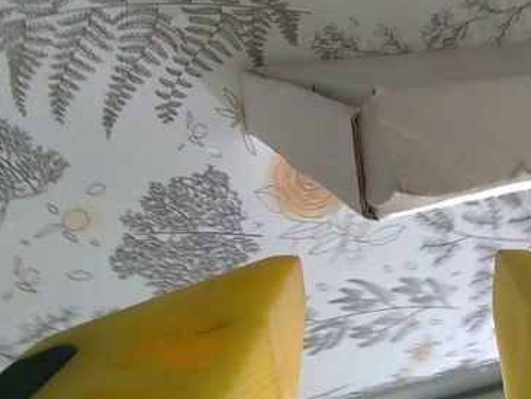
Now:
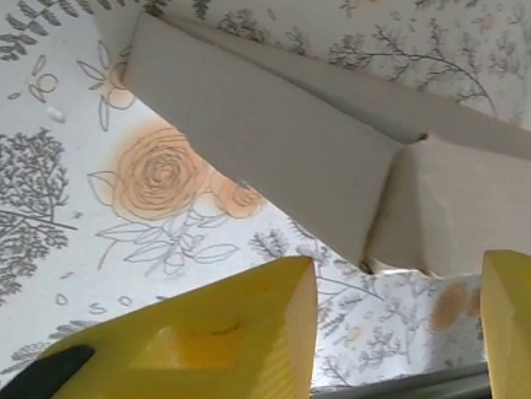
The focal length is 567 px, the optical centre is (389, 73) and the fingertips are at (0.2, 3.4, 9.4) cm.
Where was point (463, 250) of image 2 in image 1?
[453, 166]
